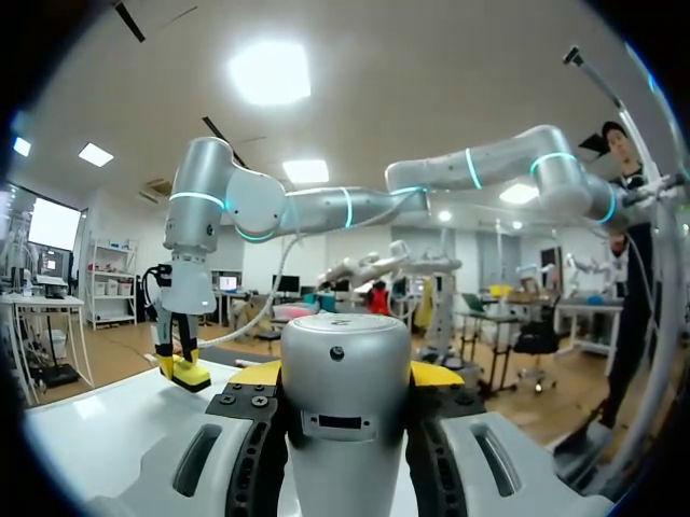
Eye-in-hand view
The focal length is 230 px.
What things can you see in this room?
There are robot arms, a gripper, a white table, shelves, desks, monitors, an office chair, ceiling lights and a person.
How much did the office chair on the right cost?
I can't tell the chair's price from a photo.
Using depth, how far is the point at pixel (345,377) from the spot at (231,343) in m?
3.72 meters.
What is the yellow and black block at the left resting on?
It is on the white table, at the tips of the other robot arm's gripper.
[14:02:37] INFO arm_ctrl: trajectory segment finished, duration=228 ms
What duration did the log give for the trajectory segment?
228 ms
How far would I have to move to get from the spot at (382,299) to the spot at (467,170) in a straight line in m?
3.96 meters.
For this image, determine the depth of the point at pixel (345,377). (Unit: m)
0.07 meters.
